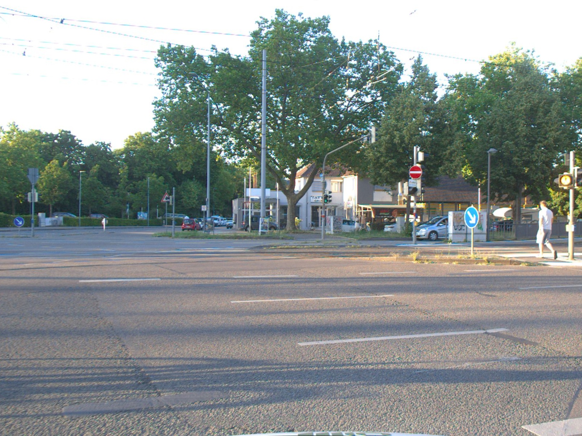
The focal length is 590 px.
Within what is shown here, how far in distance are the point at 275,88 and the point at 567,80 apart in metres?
29.1

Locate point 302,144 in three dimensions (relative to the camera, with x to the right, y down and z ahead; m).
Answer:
(0.81, -5.15, 42.86)

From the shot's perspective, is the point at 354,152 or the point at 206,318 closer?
the point at 206,318

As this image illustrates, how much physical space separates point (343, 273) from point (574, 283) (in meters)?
4.46

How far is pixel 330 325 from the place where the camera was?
22.6ft

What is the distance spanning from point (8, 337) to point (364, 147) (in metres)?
42.0

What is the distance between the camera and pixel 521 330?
6843 mm

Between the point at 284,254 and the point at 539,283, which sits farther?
the point at 284,254

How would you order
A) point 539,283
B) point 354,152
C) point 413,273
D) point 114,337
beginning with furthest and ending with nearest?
1. point 354,152
2. point 413,273
3. point 539,283
4. point 114,337

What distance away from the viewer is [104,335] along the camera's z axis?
625cm

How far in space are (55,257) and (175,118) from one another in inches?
1208

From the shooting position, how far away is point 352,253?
16.5m

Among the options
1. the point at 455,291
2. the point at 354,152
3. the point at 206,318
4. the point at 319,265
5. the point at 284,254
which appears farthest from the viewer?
the point at 354,152

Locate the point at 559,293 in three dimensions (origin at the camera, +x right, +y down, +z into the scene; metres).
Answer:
(4.47, 1.21, 9.62)

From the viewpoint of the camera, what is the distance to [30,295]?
8.71 meters

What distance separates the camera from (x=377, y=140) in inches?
1592

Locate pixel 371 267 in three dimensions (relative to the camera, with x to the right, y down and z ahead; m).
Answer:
(1.79, 1.07, 13.04)

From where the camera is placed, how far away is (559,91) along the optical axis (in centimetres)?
5261

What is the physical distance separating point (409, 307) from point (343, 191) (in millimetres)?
69576

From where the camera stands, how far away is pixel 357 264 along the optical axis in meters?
13.7

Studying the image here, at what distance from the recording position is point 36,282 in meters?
10.0

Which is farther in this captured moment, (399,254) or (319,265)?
(399,254)

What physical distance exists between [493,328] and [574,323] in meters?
1.23
